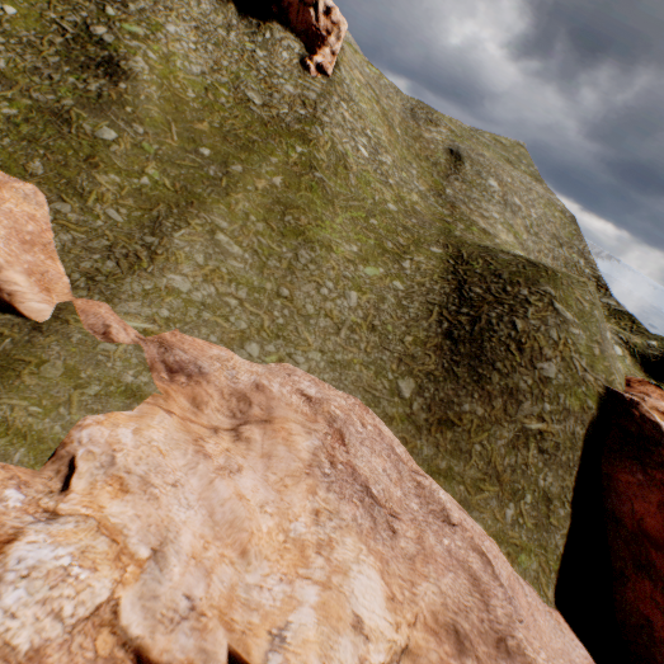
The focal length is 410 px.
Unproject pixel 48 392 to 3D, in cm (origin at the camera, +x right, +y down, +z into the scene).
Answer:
(-1193, 258, 1793)

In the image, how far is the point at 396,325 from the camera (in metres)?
29.5

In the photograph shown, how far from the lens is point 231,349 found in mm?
23170

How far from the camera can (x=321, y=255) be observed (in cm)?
3050

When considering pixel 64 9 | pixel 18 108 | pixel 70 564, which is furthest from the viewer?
pixel 64 9

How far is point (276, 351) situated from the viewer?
80.2 ft

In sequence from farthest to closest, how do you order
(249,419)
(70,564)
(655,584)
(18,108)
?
(18,108), (655,584), (249,419), (70,564)

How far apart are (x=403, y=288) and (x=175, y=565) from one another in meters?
23.8

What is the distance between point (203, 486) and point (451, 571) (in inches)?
471

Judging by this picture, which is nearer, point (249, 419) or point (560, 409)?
point (249, 419)

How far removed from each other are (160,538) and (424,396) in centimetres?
1709

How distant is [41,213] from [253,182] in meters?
14.2

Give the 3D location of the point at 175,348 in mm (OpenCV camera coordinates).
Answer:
(-7922, 841, 21304)

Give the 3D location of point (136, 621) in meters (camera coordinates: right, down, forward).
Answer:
(-6.08, 9.07, 13.09)

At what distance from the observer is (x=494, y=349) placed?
28.6 metres

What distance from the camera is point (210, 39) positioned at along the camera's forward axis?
40663mm

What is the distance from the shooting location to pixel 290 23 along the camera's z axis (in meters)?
46.6

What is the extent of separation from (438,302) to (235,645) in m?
24.5

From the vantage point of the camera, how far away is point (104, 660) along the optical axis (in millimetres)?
12231

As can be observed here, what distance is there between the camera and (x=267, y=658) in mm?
13291

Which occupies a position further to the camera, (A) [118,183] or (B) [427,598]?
(A) [118,183]

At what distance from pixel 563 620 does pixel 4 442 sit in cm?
2885

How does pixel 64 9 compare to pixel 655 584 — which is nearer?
pixel 655 584
